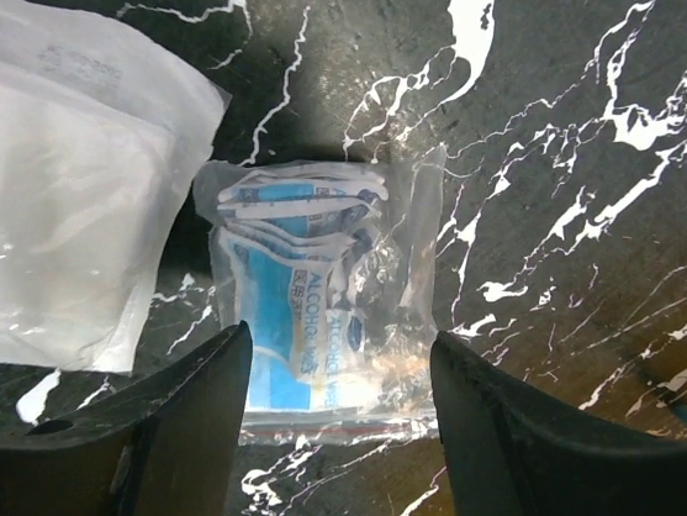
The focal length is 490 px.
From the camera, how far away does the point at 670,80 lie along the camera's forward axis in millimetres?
169

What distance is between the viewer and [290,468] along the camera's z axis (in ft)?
0.729

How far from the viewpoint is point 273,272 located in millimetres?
142

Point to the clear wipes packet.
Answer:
(322,296)

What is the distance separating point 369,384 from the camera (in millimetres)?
176

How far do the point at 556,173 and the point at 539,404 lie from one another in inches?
4.52

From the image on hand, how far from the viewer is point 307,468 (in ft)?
0.739

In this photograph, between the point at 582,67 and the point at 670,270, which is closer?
the point at 582,67

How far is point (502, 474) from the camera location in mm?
76

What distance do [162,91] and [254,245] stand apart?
0.153ft

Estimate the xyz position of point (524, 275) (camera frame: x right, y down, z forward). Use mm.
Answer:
(75, 7, 198)

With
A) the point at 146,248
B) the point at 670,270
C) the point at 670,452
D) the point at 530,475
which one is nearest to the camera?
the point at 670,452

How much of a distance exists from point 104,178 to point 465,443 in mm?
102

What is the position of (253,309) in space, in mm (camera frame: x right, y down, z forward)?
(-28, 16, 149)

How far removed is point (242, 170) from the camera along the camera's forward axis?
0.146 metres

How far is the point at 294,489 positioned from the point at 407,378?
0.093 metres

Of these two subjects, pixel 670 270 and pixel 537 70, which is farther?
pixel 670 270

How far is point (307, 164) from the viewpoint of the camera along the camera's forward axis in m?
0.148
